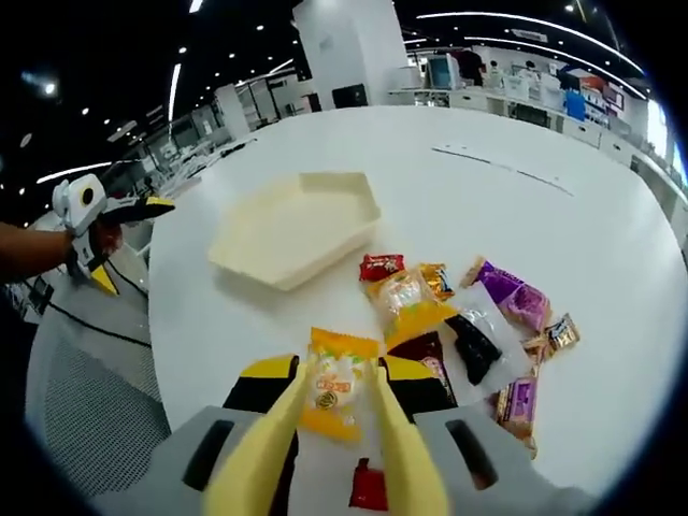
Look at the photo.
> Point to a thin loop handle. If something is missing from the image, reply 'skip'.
skip
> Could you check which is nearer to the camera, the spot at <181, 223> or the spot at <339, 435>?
The spot at <339, 435>.
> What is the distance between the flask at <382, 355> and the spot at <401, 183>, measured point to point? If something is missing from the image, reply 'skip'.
skip
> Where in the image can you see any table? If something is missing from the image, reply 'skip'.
<237, 323>
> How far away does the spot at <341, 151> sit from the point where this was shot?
492 millimeters.
